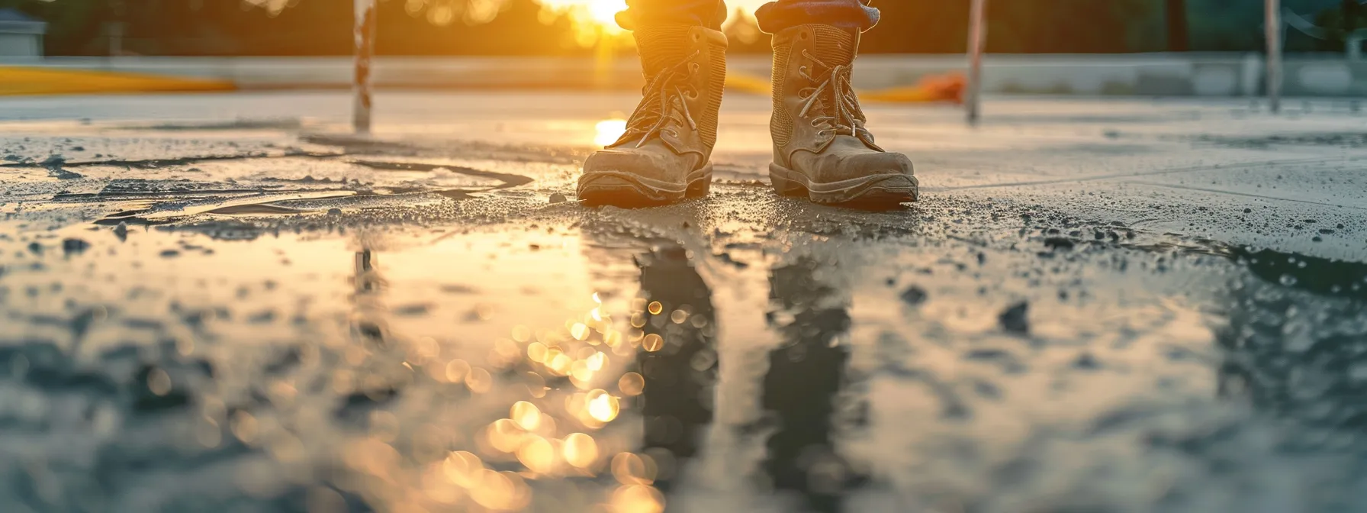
The depth at the work boot near (828, 126) is 195 cm.
The tan leather work boot near (664, 124) has a depth from the camera of 195 cm.
Between the tan leather work boot near (664, 124) and the work boot near (828, 126), the distance is 21 cm.
